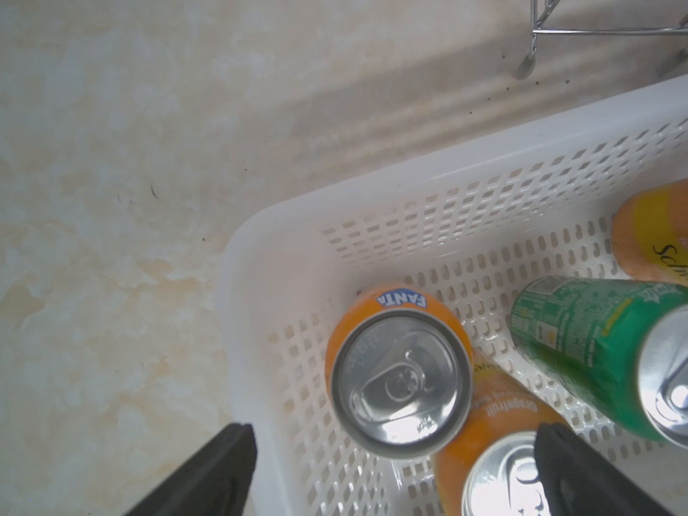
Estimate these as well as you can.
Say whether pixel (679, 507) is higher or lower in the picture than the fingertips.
lower
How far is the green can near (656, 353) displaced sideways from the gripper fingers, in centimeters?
right: 10.5 centimeters
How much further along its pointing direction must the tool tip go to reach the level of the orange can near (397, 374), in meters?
approx. 0.022 meters
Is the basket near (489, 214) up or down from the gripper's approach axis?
up
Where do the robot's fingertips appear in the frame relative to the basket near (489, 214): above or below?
below
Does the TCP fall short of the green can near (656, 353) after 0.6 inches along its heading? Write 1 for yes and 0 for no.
1
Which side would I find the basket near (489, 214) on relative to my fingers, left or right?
right
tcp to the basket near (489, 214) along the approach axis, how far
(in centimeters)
approx. 11.5 centimeters
